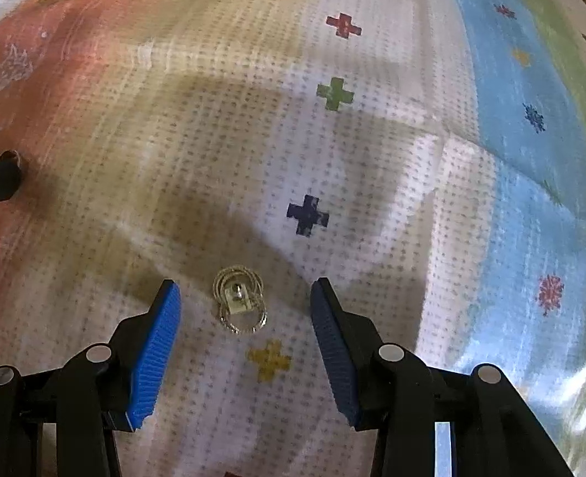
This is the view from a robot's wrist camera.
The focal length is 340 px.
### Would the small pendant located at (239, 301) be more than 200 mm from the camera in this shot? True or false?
False.

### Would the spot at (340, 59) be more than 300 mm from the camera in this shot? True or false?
False.

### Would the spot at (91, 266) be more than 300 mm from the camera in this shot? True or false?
False.

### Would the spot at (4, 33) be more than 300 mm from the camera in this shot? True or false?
False.

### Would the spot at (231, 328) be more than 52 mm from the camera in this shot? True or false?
True.

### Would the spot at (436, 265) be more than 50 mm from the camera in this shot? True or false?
True.

